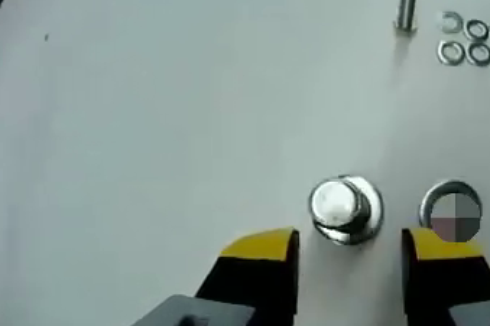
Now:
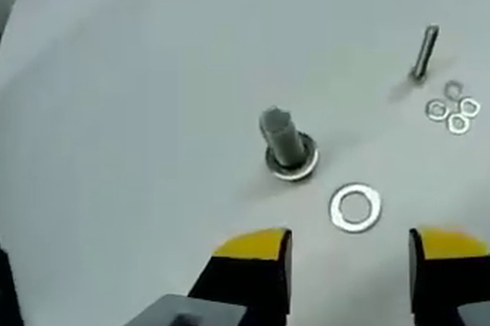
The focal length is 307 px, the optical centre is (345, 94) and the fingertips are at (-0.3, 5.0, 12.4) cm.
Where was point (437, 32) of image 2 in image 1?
out of view
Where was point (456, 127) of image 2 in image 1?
[478, 58]
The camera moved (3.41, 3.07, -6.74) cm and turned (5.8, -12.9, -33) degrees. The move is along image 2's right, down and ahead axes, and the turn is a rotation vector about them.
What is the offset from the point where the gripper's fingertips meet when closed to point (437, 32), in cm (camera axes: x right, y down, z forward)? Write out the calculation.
Same point in image 1: out of view, so can't triangulate
Estimated depth ≈ 21.0 cm
Right of the camera ≈ 6.6 cm
Down from the camera ≈ -4.5 cm
Offset = (right, down, depth) − fingertips = (6.6, -4.5, 21.0) − (-0.3, 5.0, 12.4) = (6.9, -9.5, 8.6) cm
Between the fingers? no
